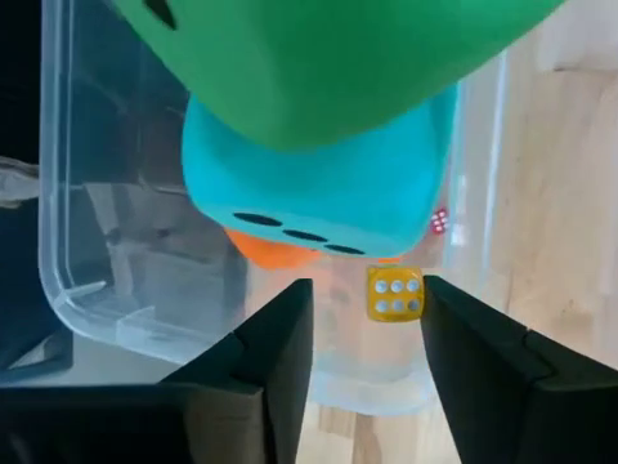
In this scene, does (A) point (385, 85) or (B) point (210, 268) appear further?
(B) point (210, 268)

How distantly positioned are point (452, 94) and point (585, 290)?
0.564 feet

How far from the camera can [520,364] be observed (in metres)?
0.061

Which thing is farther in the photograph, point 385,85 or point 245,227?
point 245,227

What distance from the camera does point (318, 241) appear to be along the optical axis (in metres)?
0.160

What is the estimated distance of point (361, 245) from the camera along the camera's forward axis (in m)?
0.150

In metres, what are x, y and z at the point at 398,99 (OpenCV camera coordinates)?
(0.014, -0.020, 0.064)

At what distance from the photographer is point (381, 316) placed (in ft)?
0.346

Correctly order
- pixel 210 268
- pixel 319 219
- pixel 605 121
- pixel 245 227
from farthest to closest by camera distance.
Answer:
pixel 210 268 > pixel 605 121 > pixel 245 227 > pixel 319 219

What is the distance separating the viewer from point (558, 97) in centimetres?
22.8

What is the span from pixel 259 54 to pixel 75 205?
0.171m

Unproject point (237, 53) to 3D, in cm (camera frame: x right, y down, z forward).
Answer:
(-1.1, -2.8, 6.6)

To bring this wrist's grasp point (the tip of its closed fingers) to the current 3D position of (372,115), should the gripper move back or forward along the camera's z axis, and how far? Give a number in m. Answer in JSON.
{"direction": "back", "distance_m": 0.040}

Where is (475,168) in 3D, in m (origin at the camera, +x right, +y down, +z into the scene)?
(0.102, -0.039, 0.250)

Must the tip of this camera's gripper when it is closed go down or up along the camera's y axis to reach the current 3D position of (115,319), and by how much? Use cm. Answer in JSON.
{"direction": "down", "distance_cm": 2.0}

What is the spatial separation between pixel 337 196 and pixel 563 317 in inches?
7.35

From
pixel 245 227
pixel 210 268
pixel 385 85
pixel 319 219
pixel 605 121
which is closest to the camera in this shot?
pixel 385 85

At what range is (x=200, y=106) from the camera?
130mm

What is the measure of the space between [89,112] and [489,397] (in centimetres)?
20.4

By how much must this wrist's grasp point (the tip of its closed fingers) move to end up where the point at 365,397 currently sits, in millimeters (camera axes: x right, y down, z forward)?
(0, 34, 23)

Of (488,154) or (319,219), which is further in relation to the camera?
(488,154)

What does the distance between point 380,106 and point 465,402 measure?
0.057 metres

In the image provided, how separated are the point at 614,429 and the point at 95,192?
0.711 feet

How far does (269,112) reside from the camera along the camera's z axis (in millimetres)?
75

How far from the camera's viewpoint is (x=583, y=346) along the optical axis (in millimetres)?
228

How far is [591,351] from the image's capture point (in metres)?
0.226

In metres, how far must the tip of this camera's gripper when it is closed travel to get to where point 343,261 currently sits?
0.182
